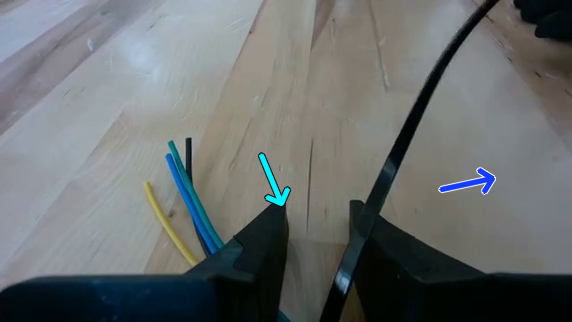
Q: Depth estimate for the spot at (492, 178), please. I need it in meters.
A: 0.096
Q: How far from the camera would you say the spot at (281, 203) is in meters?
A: 0.103
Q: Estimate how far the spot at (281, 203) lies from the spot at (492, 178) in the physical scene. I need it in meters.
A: 0.071
